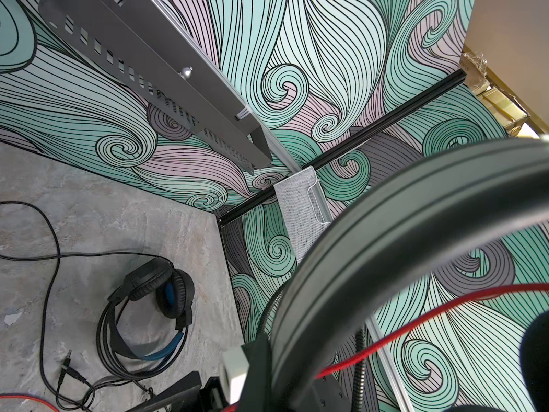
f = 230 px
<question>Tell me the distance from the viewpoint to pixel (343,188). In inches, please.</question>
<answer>31.9 inches from the camera.</answer>
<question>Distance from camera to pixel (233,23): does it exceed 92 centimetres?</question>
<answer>No.</answer>
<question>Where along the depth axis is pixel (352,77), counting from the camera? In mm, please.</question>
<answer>Depth: 614 millimetres.</answer>
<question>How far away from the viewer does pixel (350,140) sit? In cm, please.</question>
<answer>Looks like 81.7 centimetres.</answer>
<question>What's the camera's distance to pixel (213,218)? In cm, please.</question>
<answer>It's roughly 92.1 centimetres from the lens.</answer>
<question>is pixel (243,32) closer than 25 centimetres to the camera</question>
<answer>No.</answer>
